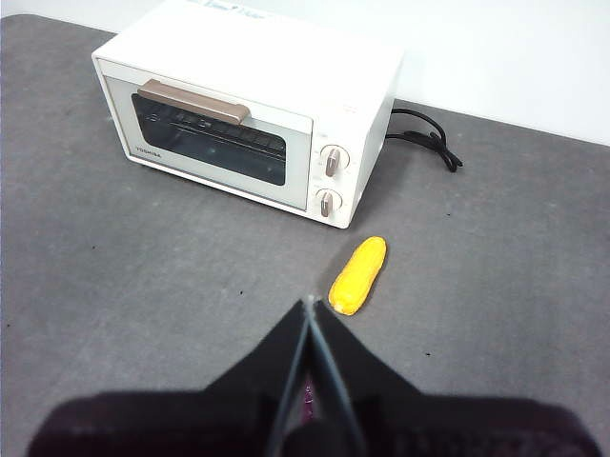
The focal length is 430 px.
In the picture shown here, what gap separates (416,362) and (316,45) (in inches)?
17.10

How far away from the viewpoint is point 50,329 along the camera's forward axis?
50.8 centimetres

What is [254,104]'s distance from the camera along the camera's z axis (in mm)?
503

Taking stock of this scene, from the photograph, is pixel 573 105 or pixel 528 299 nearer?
pixel 528 299

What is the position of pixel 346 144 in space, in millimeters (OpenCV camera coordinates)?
(39, -97, 500)

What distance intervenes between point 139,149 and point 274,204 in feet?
0.728

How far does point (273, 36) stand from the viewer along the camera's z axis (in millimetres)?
591

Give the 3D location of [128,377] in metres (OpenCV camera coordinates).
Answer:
(-0.205, 0.168, 0.480)

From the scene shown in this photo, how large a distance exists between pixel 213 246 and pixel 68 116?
395 millimetres

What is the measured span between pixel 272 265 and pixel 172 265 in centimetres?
13.4

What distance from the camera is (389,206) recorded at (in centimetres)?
68.8

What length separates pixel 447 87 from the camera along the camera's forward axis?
0.843 metres

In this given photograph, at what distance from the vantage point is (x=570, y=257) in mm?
648

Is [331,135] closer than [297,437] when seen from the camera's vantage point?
No

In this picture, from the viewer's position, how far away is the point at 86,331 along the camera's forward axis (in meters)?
0.510

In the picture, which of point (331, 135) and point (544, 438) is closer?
point (544, 438)

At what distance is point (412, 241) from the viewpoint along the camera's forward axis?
0.645 meters

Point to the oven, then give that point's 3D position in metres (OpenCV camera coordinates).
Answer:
(248,104), at (-0.076, -0.145, 0.506)
